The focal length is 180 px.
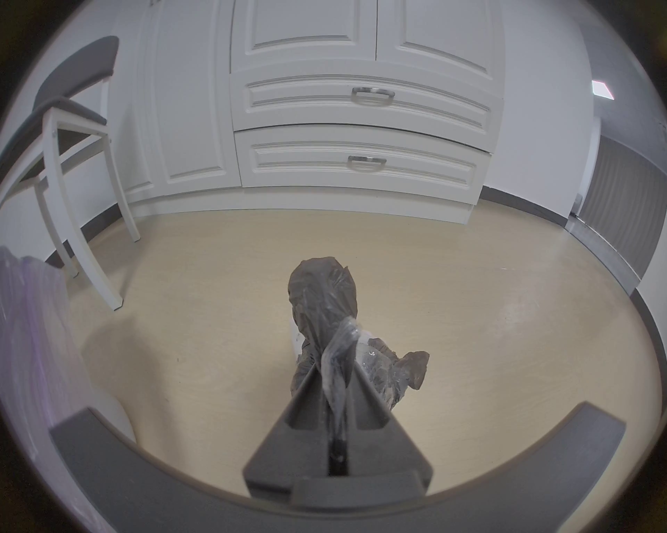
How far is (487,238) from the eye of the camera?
504 millimetres

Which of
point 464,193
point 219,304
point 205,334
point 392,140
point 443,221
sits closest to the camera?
point 205,334

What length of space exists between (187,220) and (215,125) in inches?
13.85

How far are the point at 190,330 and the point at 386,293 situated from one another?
0.324 m

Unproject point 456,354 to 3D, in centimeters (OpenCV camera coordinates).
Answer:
(17.3, 12.3, 20.7)

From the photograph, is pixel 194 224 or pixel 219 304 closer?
pixel 219 304

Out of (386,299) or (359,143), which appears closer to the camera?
(386,299)

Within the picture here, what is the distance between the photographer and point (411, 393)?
17.2cm

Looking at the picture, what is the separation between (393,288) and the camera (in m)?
0.311

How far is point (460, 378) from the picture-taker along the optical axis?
0.590 ft

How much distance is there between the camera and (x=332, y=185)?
0.523m

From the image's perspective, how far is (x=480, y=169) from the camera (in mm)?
426

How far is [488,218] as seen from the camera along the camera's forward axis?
0.669 meters

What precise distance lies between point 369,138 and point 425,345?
1.649 feet

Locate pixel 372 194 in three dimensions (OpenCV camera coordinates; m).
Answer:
(0.122, -0.228, 0.536)

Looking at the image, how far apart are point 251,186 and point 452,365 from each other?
2.227ft

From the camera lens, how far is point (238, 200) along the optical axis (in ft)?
1.895

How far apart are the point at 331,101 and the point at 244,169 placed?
1.091ft

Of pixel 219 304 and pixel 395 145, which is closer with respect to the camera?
pixel 219 304

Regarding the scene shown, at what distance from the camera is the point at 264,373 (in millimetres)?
189

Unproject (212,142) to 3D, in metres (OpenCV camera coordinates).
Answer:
(-0.386, -0.399, 0.435)

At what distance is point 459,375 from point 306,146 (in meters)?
0.603

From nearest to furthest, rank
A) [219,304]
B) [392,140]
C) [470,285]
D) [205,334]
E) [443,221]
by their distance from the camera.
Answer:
[205,334] → [219,304] → [470,285] → [392,140] → [443,221]
